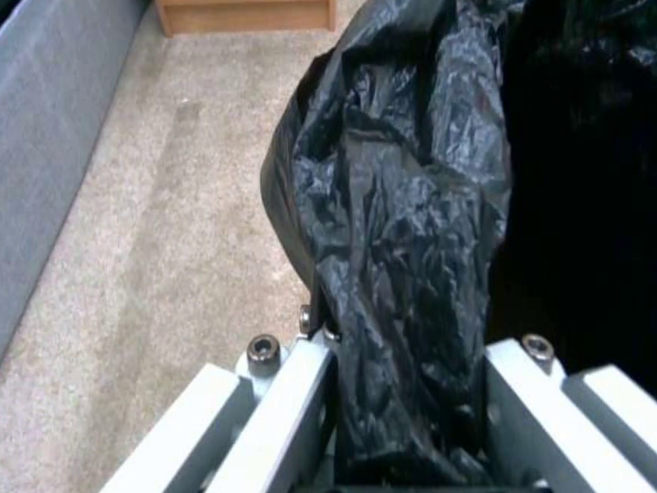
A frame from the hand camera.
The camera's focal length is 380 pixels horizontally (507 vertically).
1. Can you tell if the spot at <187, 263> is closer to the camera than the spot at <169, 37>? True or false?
True.
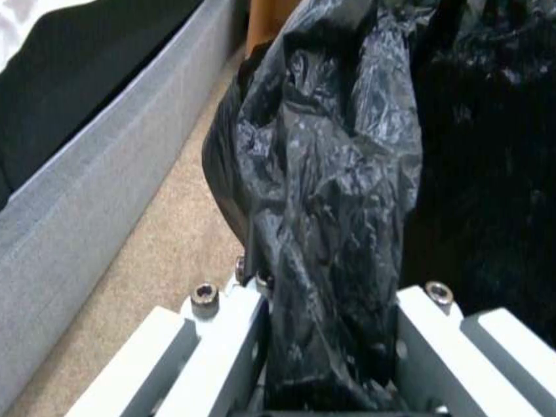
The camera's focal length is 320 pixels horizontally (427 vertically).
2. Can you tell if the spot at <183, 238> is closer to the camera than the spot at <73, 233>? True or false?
False.
